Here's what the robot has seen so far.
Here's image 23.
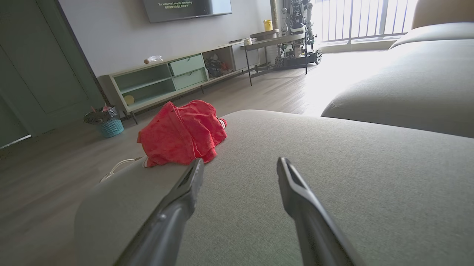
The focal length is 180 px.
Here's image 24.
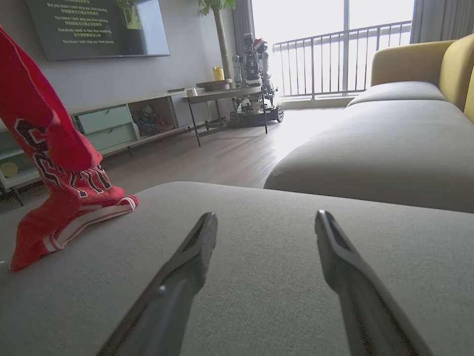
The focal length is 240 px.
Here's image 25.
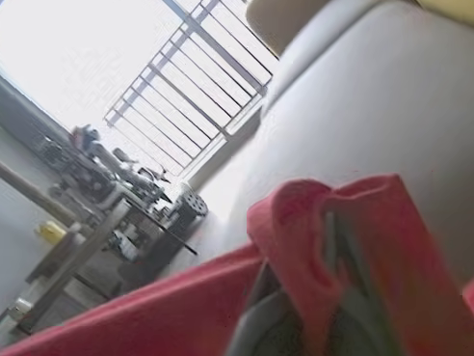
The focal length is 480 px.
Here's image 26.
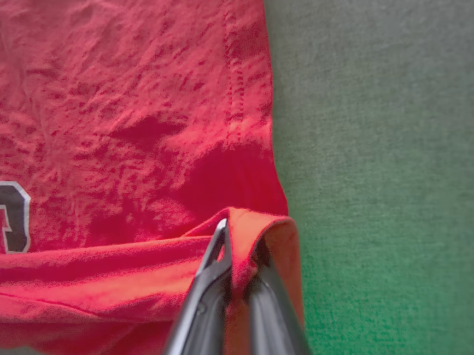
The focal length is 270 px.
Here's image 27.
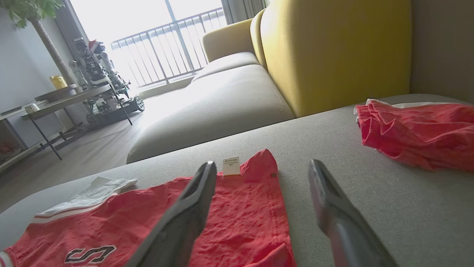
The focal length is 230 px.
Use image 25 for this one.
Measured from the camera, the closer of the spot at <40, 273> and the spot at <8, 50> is the spot at <40, 273>.
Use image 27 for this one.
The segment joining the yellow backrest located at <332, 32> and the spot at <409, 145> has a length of 41.1 cm.
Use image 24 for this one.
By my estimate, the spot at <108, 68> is 247.0 cm from the camera.
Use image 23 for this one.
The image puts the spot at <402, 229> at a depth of 15.2 cm.
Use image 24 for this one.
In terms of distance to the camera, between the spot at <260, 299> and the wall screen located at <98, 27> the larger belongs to the wall screen located at <98, 27>.
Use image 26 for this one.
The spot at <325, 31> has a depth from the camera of 11.9 cm.
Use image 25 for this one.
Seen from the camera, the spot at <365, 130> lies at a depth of 58.2 cm.
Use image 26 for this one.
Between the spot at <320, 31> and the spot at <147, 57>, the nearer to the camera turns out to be the spot at <320, 31>.
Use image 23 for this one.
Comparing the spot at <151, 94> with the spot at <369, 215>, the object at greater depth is the spot at <151, 94>.
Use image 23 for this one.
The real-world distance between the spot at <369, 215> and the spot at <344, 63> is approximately 281.9 cm.
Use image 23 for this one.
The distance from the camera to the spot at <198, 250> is 18.6 cm.
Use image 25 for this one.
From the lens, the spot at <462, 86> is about 44.4 cm away.
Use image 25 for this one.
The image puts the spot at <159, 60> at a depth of 390.8 cm.
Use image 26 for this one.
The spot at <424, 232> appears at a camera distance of 9.5 cm.
